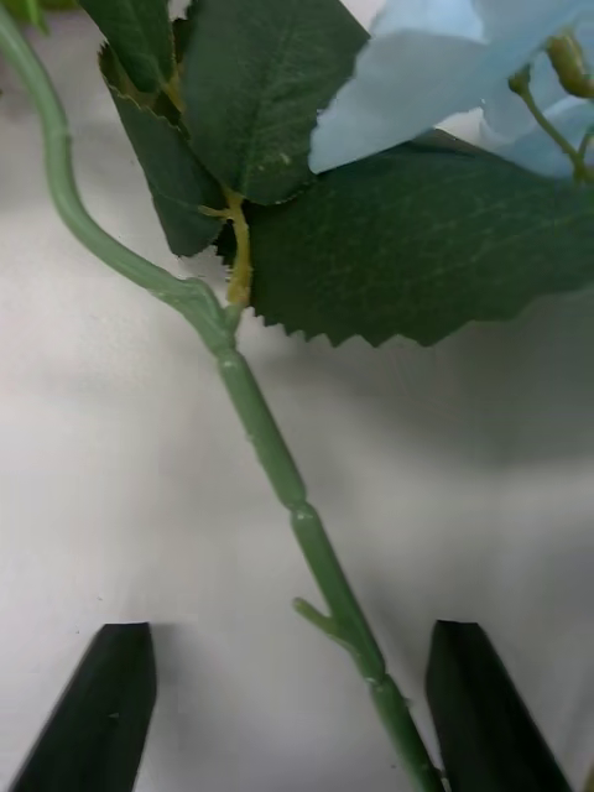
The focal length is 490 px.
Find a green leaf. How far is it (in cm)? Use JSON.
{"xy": [253, 94], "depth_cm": 8.3}
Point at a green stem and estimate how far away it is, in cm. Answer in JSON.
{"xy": [345, 620], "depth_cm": 10.7}
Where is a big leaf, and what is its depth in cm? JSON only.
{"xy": [438, 220], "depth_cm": 6.8}
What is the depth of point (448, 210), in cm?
6.8
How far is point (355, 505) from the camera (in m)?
0.111
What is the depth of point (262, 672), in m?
0.107
